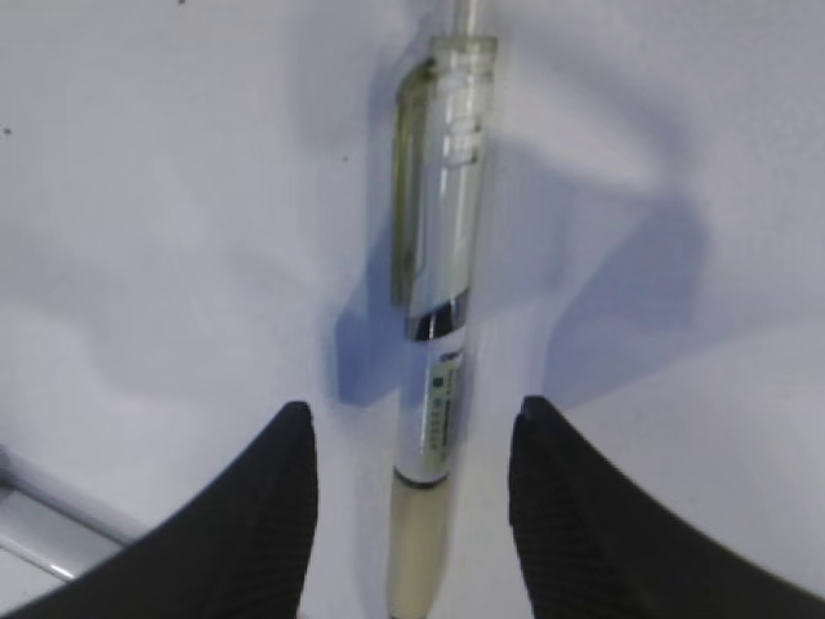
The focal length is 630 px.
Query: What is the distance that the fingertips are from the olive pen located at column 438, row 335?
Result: 1.8 cm
